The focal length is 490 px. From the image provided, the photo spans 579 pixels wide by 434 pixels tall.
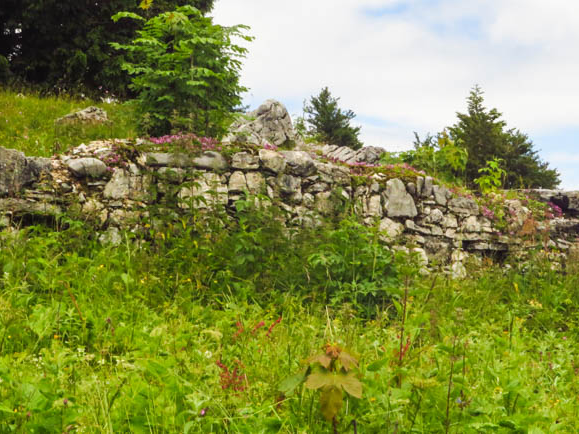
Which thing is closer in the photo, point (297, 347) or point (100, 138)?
point (297, 347)

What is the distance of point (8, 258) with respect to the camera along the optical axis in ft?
14.9

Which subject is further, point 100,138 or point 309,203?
point 100,138

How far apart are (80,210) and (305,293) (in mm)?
2868

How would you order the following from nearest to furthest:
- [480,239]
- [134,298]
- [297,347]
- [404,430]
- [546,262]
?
[404,430], [297,347], [134,298], [546,262], [480,239]

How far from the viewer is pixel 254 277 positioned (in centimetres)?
476

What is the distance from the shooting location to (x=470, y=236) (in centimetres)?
812

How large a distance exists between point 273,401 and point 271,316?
2044mm

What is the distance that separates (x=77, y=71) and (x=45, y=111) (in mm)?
4584

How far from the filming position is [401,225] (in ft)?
24.6

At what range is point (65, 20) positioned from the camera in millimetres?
14588

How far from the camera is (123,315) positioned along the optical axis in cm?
372

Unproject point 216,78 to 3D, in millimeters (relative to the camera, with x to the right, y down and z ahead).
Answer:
(-1171, -2219, 7791)

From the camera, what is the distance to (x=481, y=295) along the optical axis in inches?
225

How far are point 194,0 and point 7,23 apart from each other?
5606 mm

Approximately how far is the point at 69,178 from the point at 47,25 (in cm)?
1068

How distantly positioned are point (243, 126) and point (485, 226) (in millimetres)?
8767

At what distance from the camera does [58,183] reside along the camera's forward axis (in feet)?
19.1

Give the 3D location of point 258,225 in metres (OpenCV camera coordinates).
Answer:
(-0.34, 0.09, 5.27)

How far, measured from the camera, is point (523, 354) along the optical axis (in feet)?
9.98

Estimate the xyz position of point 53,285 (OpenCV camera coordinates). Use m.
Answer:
(-1.86, 0.54, 3.82)

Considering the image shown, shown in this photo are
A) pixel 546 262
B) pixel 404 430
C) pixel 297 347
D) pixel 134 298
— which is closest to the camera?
pixel 404 430

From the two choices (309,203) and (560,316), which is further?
(309,203)
